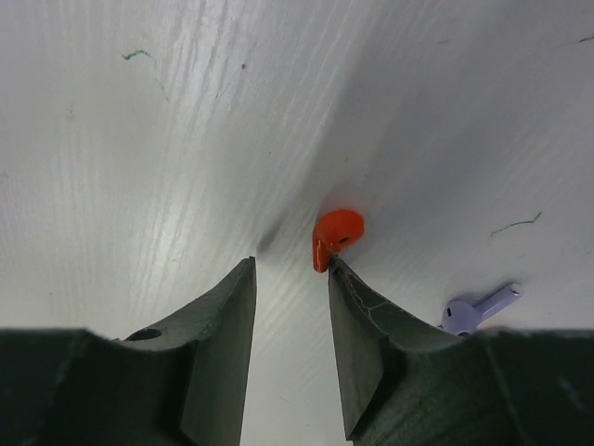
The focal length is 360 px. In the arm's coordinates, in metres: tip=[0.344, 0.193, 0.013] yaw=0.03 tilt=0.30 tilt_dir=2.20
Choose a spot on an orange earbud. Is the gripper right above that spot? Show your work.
Orange earbud: at (339, 229)
Going straight down, the gripper lands at: (294, 258)
Gap right in the image ≈ 0.018 m
Gap up in the image ≈ 0.021 m
Image right, in the arm's axes = (cos(yaw), sin(yaw)) = (cos(0.03), sin(0.03)) = (1.000, 0.030)
Image up, in the arm's axes = (-sin(yaw), cos(yaw)) = (-0.030, 1.000)
Move = gap right · image right + gap up · image up = 0.018 · (1.000, 0.030) + 0.021 · (-0.030, 1.000) = (0.017, 0.022) m
New position = tip + move = (0.344, 0.193) + (0.017, 0.022) = (0.361, 0.215) m
Length of the move = √(0.017² + 0.022²) = 0.028 m
Lined up (within 0.02 m)? 0.028 ≥ 0.02, so no
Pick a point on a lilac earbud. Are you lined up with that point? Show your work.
Lilac earbud: at (462, 316)
Going straight down, the gripper lands at: (294, 258)
Gap right in the image ≈ 0.072 m
Gap up in the image ≈ -0.015 m
Image right, in the arm's axes = (cos(yaw), sin(yaw)) = (cos(0.03), sin(0.03)) = (1.000, 0.030)
Image up, in the arm's axes = (-sin(yaw), cos(yaw)) = (-0.030, 1.000)
Move = gap right · image right + gap up · image up = 0.072 · (1.000, 0.030) + (-0.015) · (-0.030, 1.000) = (0.072, -0.013) m
New position = tip + move = (0.344, 0.193) + (0.072, -0.013) = (0.416, 0.180) m
Length of the move = √(0.072² + (-0.013)²) = 0.073 m
Lined up (within 0.02 m)? 0.073 ≥ 0.02, so no
